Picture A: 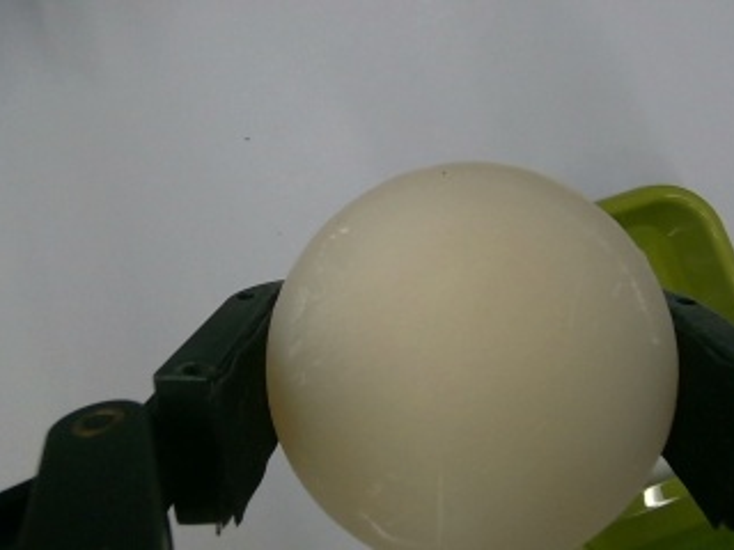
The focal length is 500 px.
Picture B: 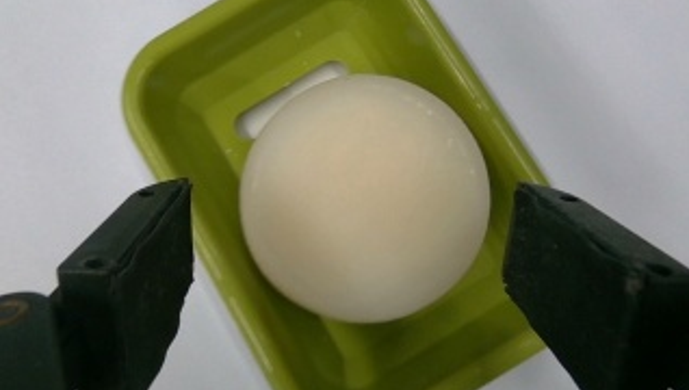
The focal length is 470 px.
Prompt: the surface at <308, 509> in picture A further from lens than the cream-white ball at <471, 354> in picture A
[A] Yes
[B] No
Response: [A]

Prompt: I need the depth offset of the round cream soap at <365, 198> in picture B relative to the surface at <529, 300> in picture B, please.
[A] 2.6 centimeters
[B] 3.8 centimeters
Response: [A]

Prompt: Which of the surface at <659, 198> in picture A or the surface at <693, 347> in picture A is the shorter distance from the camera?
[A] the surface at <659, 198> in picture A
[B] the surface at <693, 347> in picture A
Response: [B]

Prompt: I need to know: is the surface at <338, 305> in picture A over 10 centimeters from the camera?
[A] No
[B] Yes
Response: [A]

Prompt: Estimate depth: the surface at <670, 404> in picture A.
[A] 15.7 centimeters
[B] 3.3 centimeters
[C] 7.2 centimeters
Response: [C]

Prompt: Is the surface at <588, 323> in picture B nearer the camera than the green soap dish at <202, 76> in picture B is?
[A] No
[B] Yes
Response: [B]

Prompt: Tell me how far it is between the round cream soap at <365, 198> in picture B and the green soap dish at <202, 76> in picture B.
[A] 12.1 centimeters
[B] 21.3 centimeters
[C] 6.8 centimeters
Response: [C]

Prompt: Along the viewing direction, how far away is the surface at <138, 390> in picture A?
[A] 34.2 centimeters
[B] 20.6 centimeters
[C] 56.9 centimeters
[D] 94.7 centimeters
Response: [B]

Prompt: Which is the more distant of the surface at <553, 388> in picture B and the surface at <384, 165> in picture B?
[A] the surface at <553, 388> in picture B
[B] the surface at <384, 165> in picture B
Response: [A]

